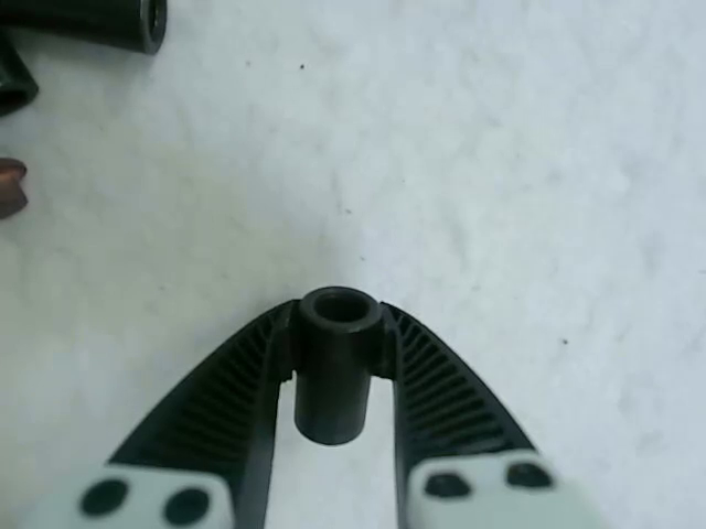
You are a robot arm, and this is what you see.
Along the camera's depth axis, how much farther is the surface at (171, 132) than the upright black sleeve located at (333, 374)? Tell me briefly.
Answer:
2.3 cm behind.
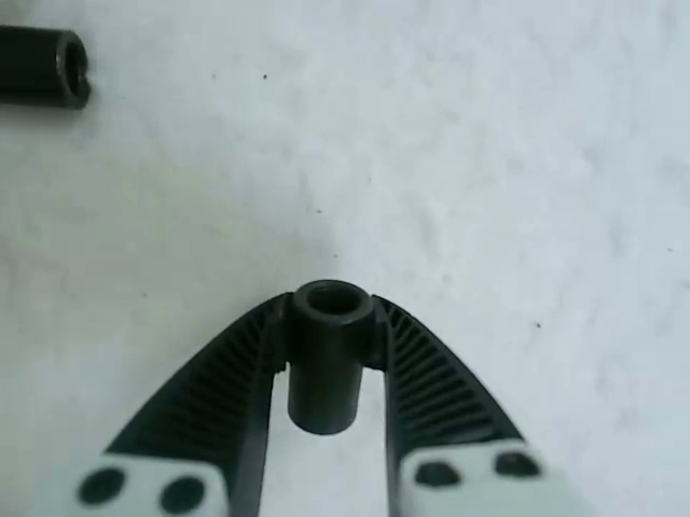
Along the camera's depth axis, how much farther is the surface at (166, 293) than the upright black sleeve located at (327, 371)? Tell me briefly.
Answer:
2.1 cm behind.
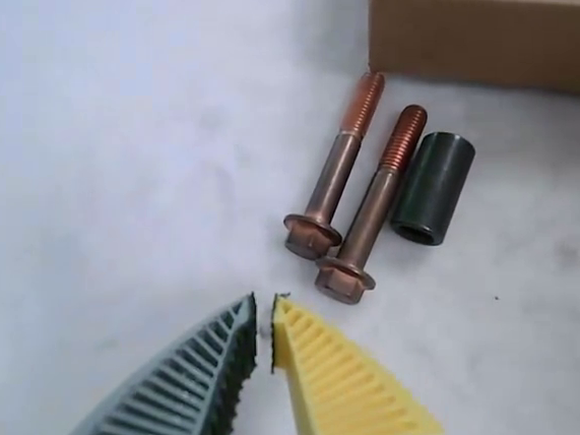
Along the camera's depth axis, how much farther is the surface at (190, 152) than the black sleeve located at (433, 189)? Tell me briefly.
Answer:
3.8 cm behind.
